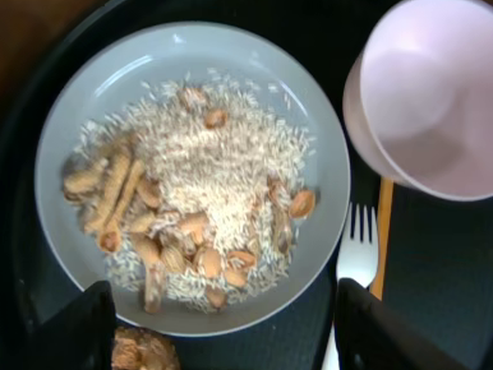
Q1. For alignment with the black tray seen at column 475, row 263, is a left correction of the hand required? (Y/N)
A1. N

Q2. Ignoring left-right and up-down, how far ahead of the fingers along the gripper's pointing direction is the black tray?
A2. 146 millimetres

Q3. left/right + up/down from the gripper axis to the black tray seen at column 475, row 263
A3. 167 millimetres to the right, 115 millimetres down

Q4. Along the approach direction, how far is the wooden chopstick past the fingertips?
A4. 134 millimetres

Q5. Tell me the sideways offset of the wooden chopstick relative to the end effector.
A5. 97 millimetres to the right

